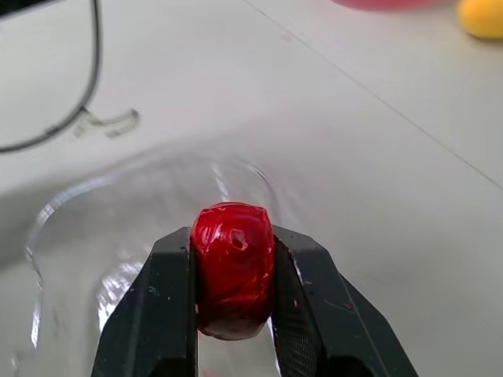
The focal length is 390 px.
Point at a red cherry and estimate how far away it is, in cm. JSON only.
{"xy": [232, 232], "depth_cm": 7.9}
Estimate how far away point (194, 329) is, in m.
0.062
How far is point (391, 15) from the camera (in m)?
0.445
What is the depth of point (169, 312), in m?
0.064
